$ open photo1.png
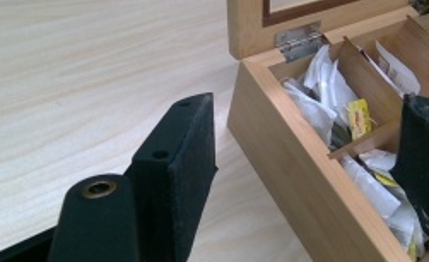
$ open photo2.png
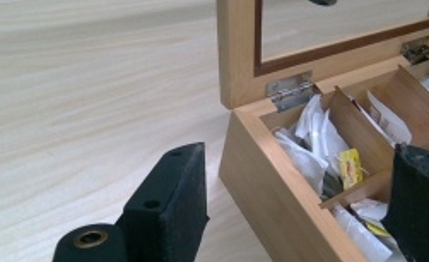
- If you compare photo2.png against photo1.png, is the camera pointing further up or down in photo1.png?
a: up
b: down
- b
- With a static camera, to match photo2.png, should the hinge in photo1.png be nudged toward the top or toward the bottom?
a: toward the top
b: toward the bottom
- b
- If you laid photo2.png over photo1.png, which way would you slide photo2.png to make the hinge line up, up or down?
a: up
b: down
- a
